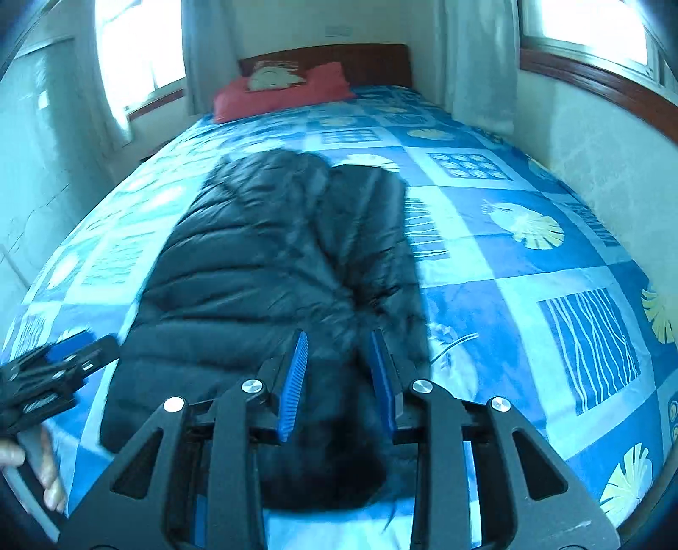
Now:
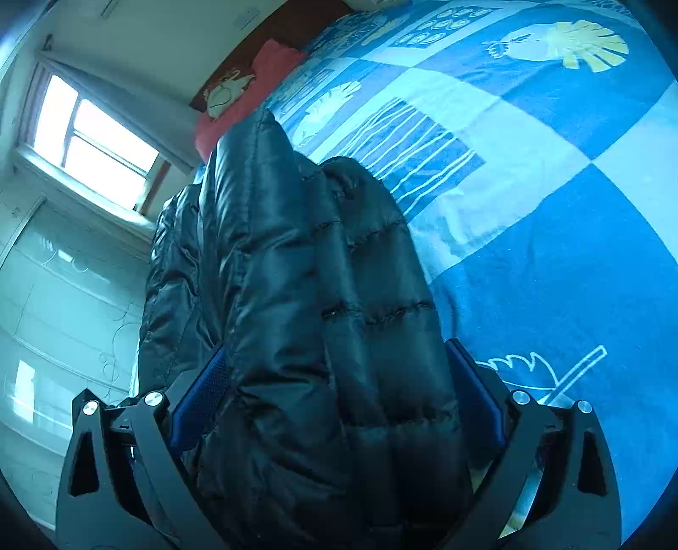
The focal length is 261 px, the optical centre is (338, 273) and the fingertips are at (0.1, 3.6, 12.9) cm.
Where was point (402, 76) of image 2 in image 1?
[428, 187]
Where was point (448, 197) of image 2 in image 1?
[428, 263]
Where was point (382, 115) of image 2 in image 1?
[409, 204]
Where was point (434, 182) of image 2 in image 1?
[424, 253]
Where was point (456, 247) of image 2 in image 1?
[426, 282]
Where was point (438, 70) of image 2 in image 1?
[450, 199]
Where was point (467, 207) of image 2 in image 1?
[435, 270]
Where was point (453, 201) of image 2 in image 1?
[430, 265]
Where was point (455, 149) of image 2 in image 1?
[439, 246]
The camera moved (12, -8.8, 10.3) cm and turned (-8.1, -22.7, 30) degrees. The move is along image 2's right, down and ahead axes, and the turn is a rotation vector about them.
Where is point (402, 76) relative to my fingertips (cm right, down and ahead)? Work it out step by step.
Same point in image 1: (428, 187)
Lens distortion: too large to triangulate
Depth ≈ 21.4 cm
Right of the camera ≈ 6.8 cm
Down from the camera ≈ -21.1 cm
Offset = (right, down, depth) − fingertips = (6.8, -21.1, 21.4) − (0.1, 3.6, 12.9) = (6.7, -24.7, 8.5) cm
Is that point where the fingertips would close? no
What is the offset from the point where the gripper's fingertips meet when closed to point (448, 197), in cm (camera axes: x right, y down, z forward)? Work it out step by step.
Same point in image 1: (428, 263)
Lens distortion: small
With the camera's turn undone = (428, 263) rotated by (8.1, 22.7, -30) degrees = (535, 131)
Parallax in x = 535 − 448 = 87 px
Pixels from centre = 535 − 338 = 197 px
Depth = (focal length × move right − pixels from centre × move ahead) ÷ parallax = (261 × 12 − 197 × 10.3) ÷ 87 = (3132 − 2029.1) ÷ 87 = 1102.9 ÷ 87 = 12.7 cm
Right of the camera ≈ 5.8 cm
Down from the camera ≈ -4.0 cm
Offset = (right, down, depth) − fingertips = (5.8, -4.0, 12.7) − (0.1, 3.6, 12.9) = (5.7, -7.6, -0.2) cm
Is that point where the fingertips would close? no
